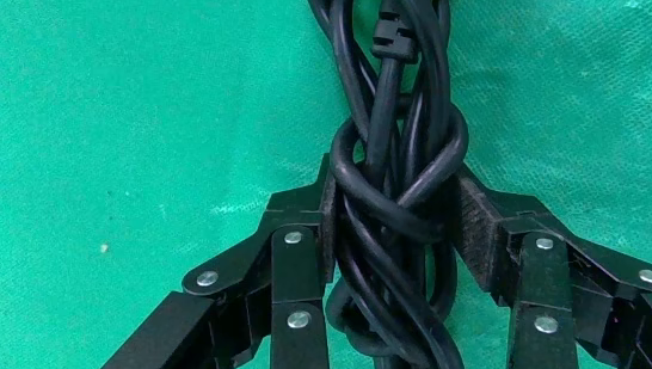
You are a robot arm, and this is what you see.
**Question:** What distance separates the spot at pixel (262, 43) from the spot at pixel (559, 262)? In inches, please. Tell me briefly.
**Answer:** ~4.7 inches

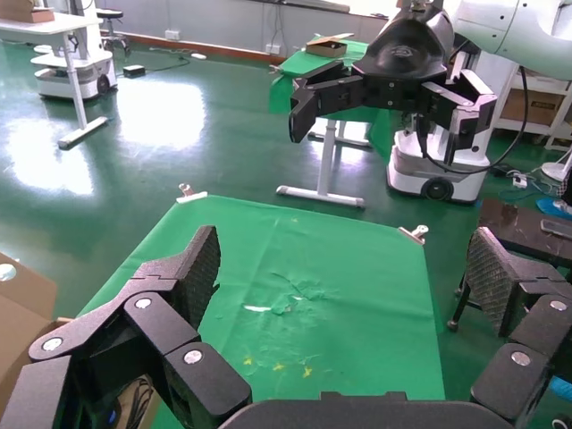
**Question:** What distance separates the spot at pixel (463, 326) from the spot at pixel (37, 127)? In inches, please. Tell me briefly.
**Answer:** ~111.2 inches

